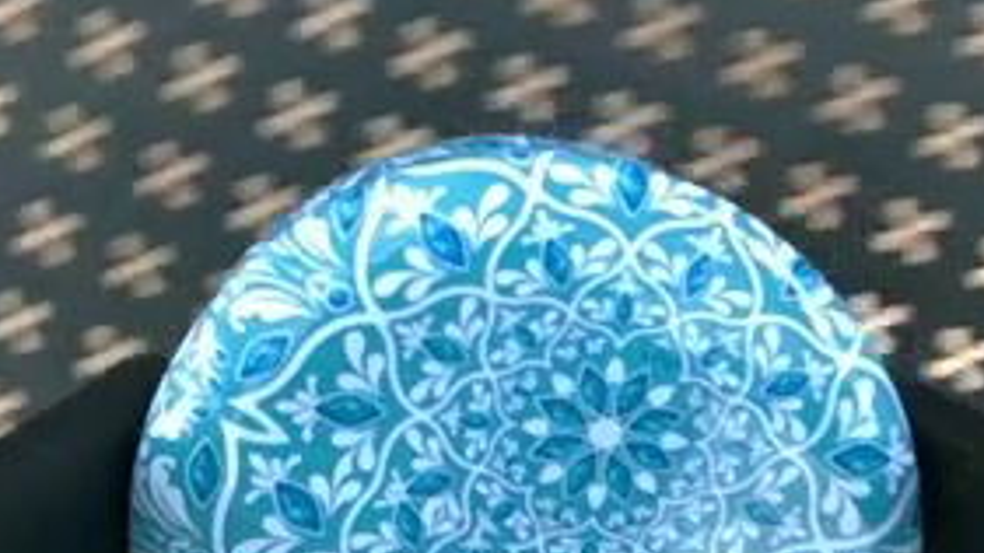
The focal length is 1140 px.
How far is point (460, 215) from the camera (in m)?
0.082
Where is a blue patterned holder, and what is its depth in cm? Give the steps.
Location: (527, 484)
Opposite edges: (134, 497), (915, 497)
Span in pixels = 915 - 134 = 781 px
True span ≈ 5.9 cm
Depth = focal length × true span / span in pixels = 1140 × 5.9 / 781 = 8.6 cm
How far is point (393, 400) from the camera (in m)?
0.083
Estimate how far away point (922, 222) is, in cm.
12.6
